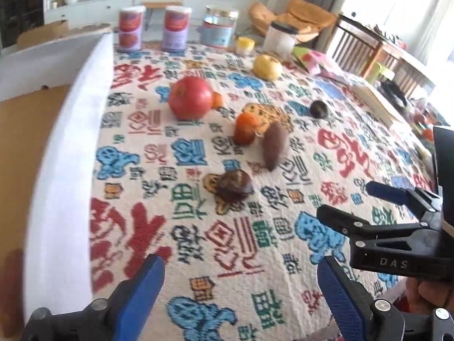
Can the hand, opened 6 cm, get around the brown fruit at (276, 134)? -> Yes
